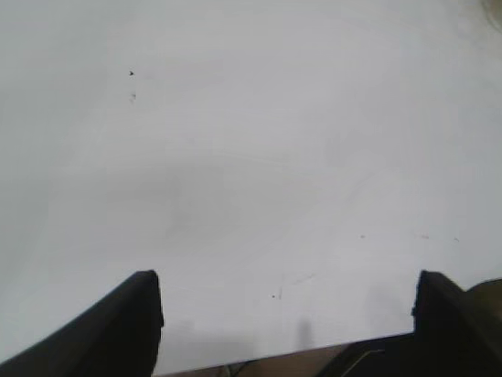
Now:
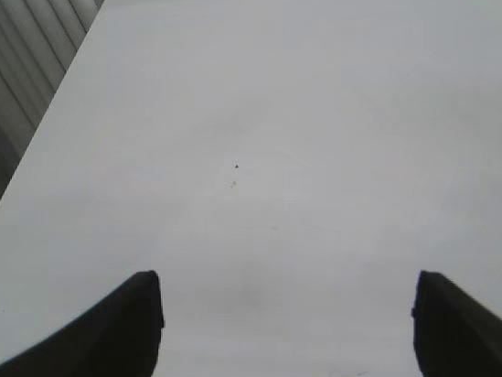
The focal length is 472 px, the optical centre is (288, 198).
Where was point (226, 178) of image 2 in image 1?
[122, 88]
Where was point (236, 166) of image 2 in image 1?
[131, 74]
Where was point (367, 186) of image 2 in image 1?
[287, 65]
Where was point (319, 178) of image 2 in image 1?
[231, 67]
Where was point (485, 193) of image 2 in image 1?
[418, 48]
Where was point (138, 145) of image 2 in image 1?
[3, 66]
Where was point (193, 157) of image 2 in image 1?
[75, 69]
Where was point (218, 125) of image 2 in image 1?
[95, 20]
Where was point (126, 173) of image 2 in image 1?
out of view
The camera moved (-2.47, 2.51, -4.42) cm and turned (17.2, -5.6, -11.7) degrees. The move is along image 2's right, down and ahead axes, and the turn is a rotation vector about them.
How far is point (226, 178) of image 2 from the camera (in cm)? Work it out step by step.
In image 1: (122, 88)
Lens distortion: small
With the camera's turn undone = (122, 88) rotated by (-17.2, 5.6, 11.7) degrees = (187, 207)
Shift in x = 187 - 226 = -39 px
Pixels from centre = 187 - 288 = -101 px
Depth = (focal length * move right - pixels from centre * move ahead) / shift = (472 * (-2.47) - (-101) * (-4.42)) / (-39) = (-1165.84 - 446.42) / (-39) = -1612.26 / (-39) = 41.3 cm
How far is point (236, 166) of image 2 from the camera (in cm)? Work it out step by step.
In image 1: (131, 74)
Lens distortion: small
With the camera's turn undone = (131, 74) rotated by (-17.2, 5.6, 11.7) degrees = (198, 196)
Shift in x = 198 - 236 = -38 px
Pixels from centre = 198 - 288 = -90 px
Depth = (focal length * move right - pixels from centre * move ahead) / shift = (472 * (-2.47) - (-90) * (-4.42)) / (-38) = (-1165.84 - 397.8) / (-38) = -1563.64 / (-38) = 41.1 cm
